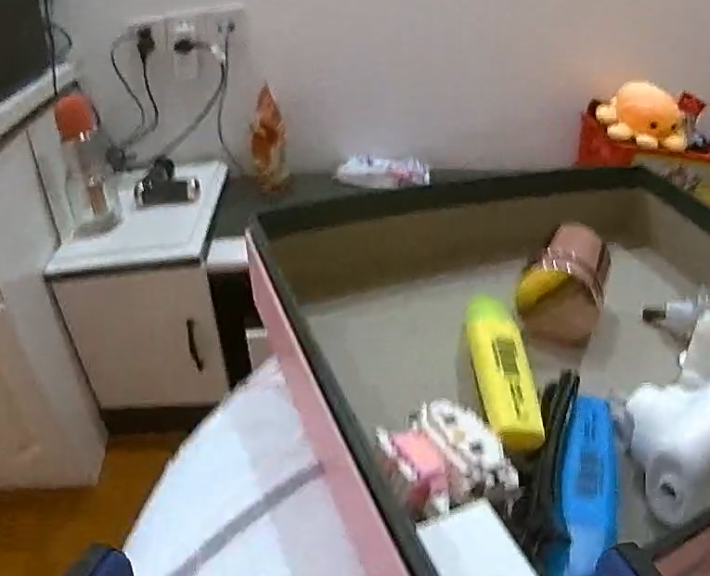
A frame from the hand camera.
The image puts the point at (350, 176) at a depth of 116.5cm.
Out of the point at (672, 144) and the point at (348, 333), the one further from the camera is the point at (672, 144).
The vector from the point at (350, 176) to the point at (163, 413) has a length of 61.4cm.
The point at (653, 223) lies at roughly 36.2cm from the camera.
